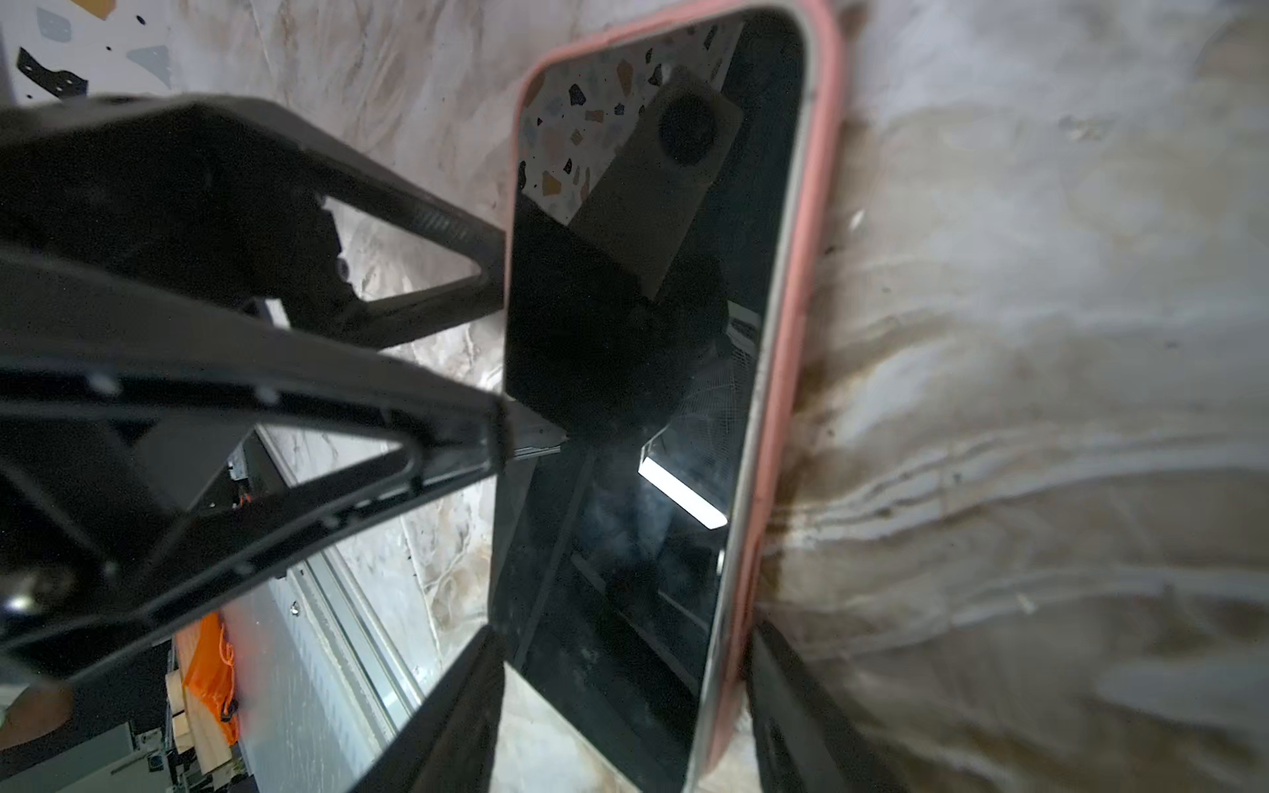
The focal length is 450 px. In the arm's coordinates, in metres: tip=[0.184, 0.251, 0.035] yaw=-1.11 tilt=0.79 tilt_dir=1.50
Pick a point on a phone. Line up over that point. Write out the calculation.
Phone: at (676, 130)
Where the gripper would land: (640, 632)
Error right in the image: about 0.010 m
Error up in the image: about 0.095 m
Image right, in the arm's axes = (cos(yaw), sin(yaw)) = (cos(-1.11), sin(-1.11)) = (0.445, -0.896)
Image up, in the arm's axes = (-sin(yaw), cos(yaw)) = (0.896, 0.445)
Move = error right * image right + error up * image up = 0.010 * (0.445, -0.896) + 0.095 * (0.896, 0.445) = (0.090, 0.033) m
Goal = tip + move = (0.184, 0.251) + (0.090, 0.033) = (0.274, 0.284) m
Length of the move = sqrt(0.090^2 + 0.033^2) = 0.096 m
Already lined up (within 0.02 m)? 0.096 >= 0.02, so no
